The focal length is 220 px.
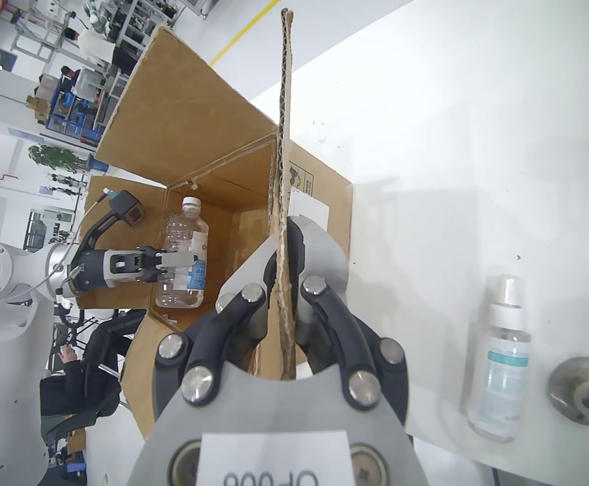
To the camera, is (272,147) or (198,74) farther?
(272,147)

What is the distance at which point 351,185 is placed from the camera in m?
0.329

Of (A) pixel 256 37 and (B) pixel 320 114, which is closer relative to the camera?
(B) pixel 320 114

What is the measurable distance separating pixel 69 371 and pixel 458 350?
2128 millimetres

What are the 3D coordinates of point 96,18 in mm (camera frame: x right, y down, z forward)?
(-3088, -3538, 3201)

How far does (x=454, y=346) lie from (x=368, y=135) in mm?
293

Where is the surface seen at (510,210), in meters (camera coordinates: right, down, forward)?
(0.228, -0.024, 0.206)

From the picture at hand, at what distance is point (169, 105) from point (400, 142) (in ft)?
0.925

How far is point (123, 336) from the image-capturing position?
1810mm

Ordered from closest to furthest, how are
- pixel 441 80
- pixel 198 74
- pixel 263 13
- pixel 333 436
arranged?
pixel 333 436, pixel 198 74, pixel 441 80, pixel 263 13

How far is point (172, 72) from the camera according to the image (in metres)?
0.175

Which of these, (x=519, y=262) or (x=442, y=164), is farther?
(x=442, y=164)

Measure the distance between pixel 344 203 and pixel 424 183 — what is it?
0.334 ft

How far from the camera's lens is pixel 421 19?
0.291 metres

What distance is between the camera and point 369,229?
0.997 feet

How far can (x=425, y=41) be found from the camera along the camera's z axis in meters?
0.284

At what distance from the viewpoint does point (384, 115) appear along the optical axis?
0.313 meters

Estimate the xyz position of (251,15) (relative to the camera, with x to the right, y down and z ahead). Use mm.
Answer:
(-311, -2045, 1948)

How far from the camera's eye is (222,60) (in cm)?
217.4

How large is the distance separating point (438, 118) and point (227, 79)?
2.323 m

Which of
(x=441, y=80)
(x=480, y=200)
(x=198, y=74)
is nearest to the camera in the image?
(x=198, y=74)

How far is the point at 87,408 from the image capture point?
1.370 m

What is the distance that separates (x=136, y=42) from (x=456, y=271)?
5686 mm
